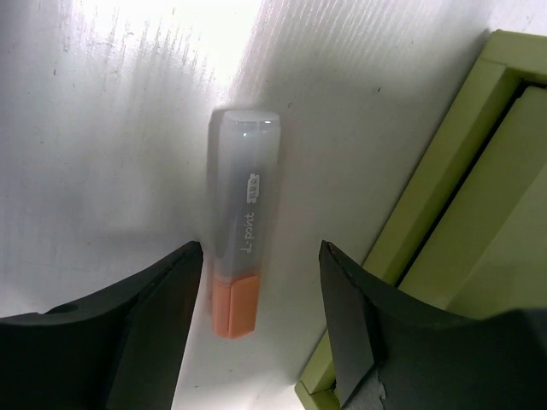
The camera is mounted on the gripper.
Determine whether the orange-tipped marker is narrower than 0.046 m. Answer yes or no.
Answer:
yes
